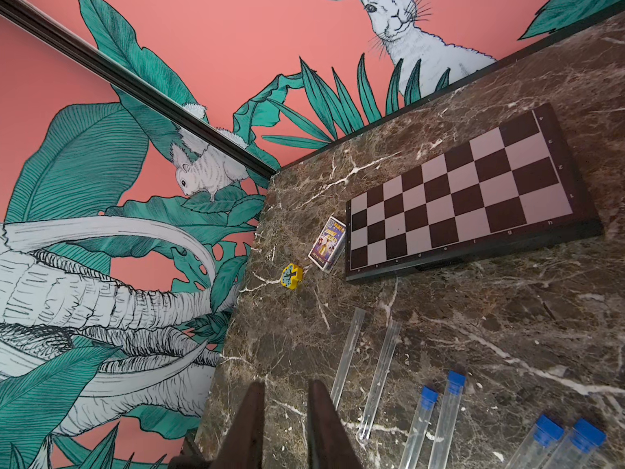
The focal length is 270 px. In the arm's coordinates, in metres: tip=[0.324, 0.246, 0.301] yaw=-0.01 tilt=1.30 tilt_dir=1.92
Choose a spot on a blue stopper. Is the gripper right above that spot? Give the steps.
Blue stopper: pixel (549, 432)
Where the gripper would land: (541, 435)
Gap right in the image ≈ 0.006 m
Gap up in the image ≈ 0.001 m
Image right, in the arm's axes = (cos(yaw), sin(yaw)) = (cos(-0.01), sin(-0.01)) = (1.000, -0.010)
Image up, in the arm's axes = (-sin(yaw), cos(yaw)) = (0.010, 1.000)
Move = gap right × image right + gap up × image up = 0.006 × (1.000, -0.010) + 0.001 × (0.010, 1.000) = (0.006, 0.001) m
Target = tip + move = (0.324, 0.246) + (0.006, 0.001) = (0.330, 0.247) m
Distance to move = √(0.006² + 0.001²) = 0.006 m
Lined up (within 0.02 m)? 0.006 < 0.02, so yes
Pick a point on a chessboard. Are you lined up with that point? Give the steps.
Chessboard: pixel (497, 198)
Where the gripper would land: (541, 435)
Gap right in the image ≈ 0.060 m (as if seen from straight overhead; perspective puts the point's pixel left of the landing spot)
Gap up in the image ≈ 0.199 m
Image right, in the arm's axes = (cos(yaw), sin(yaw)) = (cos(-0.01), sin(-0.01)) = (1.000, -0.010)
Image up, in the arm's axes = (-sin(yaw), cos(yaw)) = (0.010, 1.000)
Move = gap right × image right + gap up × image up = 0.060 × (1.000, -0.010) + 0.199 × (0.010, 1.000) = (0.062, 0.198) m
Target = tip + move = (0.324, 0.246) + (0.062, 0.198) = (0.386, 0.444) m
Distance to move = √(0.062² + 0.198²) = 0.207 m
Lined up (within 0.02 m)? 0.207 ≥ 0.02, so no
